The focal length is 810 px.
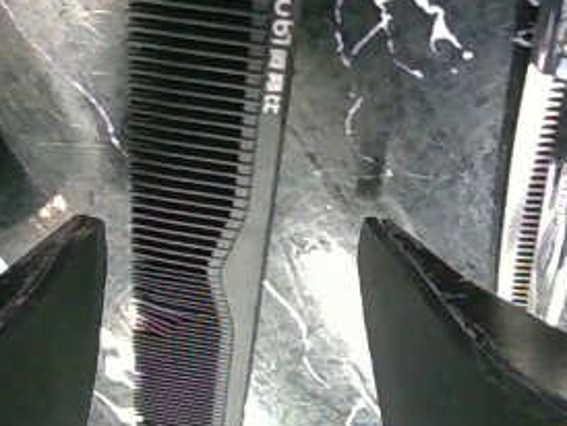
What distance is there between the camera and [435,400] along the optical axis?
9.9 centimetres

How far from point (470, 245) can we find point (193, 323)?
63 mm

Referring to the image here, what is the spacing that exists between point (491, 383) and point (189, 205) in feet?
0.302

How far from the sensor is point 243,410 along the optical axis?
20.4 centimetres

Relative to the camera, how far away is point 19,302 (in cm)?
10.2

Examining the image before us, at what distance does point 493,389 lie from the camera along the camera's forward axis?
0.078 m

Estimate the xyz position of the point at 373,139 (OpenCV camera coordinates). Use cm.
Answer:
(1.6, -1.3, 14.8)

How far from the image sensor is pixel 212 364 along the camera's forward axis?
19.2 cm

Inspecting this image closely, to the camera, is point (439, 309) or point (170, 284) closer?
point (439, 309)

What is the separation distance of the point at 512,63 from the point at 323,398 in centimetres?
9.8

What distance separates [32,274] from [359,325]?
87mm

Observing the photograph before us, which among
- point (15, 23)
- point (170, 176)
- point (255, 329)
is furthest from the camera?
point (255, 329)

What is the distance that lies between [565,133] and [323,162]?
42mm

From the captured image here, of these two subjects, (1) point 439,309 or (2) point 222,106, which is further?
(2) point 222,106

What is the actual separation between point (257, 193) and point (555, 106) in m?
0.056

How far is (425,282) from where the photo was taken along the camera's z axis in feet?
0.366

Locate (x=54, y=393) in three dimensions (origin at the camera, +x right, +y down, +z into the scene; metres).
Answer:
(-0.032, 0.025, 0.113)

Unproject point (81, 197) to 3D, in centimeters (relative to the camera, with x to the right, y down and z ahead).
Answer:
(-4.0, -0.3, 16.0)

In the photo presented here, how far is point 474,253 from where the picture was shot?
6.52 inches

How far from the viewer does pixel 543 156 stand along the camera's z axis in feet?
0.471

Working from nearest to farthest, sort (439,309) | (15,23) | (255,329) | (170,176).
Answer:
1. (439,309)
2. (15,23)
3. (170,176)
4. (255,329)

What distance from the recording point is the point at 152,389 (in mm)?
200

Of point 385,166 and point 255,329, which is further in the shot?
point 255,329
